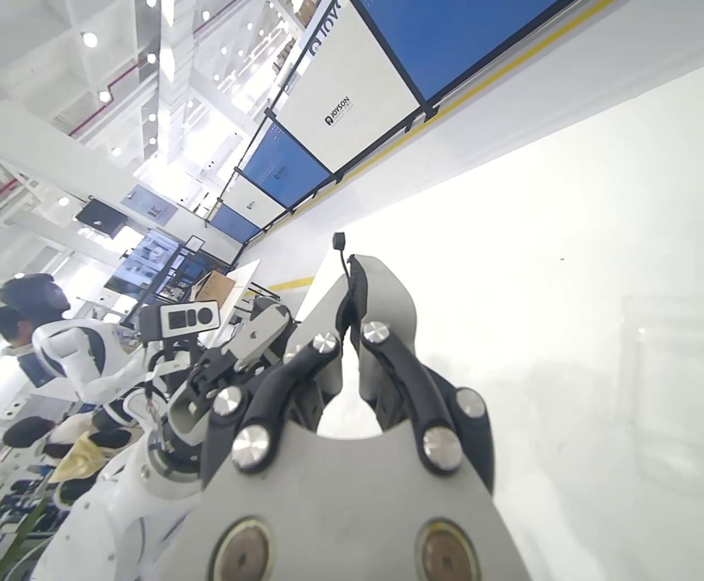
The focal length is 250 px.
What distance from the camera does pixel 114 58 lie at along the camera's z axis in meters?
3.344

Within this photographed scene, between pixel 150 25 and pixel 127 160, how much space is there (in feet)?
6.587

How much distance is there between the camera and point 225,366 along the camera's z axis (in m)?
0.183

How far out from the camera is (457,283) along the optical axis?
34.9 cm

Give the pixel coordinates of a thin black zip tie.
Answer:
(345, 264)

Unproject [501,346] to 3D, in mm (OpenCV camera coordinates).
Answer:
(145, 81, 268)

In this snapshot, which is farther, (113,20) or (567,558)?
(113,20)

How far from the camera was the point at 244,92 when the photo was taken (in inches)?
173.61

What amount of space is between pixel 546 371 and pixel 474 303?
105 millimetres

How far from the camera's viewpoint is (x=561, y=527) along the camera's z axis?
6.99 inches

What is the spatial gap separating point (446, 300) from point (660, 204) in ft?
0.751

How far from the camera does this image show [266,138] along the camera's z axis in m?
2.558

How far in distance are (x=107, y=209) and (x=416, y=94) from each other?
4134mm

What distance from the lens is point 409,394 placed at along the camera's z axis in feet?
0.223

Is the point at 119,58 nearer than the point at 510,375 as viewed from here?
No

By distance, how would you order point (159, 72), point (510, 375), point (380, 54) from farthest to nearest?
1. point (159, 72)
2. point (380, 54)
3. point (510, 375)

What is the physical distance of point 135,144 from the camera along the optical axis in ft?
13.534

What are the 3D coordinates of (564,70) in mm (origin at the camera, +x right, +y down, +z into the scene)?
(908, -946, 1146)
